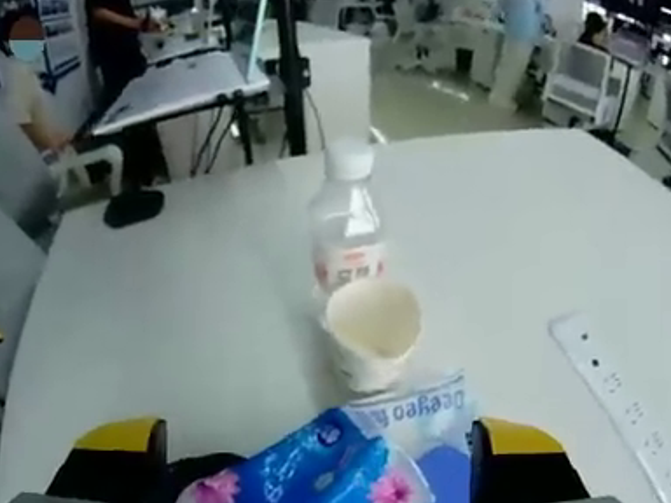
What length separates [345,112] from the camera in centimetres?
199.8

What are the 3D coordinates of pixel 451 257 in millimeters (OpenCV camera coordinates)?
(136, 7, 420)

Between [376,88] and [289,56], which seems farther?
[376,88]

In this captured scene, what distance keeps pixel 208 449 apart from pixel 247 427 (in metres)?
0.04

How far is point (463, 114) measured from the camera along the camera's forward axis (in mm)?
2969

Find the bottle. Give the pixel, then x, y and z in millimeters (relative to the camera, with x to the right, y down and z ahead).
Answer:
[348,226], at (9, -18, 257)

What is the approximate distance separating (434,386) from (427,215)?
0.27m

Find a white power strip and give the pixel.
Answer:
(622,399)

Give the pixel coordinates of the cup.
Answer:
(373,330)

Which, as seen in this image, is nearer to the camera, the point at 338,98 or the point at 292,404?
the point at 292,404

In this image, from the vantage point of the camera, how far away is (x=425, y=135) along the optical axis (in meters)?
2.57

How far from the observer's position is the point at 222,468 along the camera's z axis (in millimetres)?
227

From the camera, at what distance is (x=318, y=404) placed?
28.3 centimetres

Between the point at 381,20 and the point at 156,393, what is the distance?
5.18 meters

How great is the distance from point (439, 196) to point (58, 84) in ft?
12.51

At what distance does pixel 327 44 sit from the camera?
5.581 ft

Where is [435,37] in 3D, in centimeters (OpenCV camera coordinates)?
(133.7, -276.5, 409.8)

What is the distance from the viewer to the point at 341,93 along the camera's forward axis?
1909 millimetres

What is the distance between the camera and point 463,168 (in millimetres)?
589
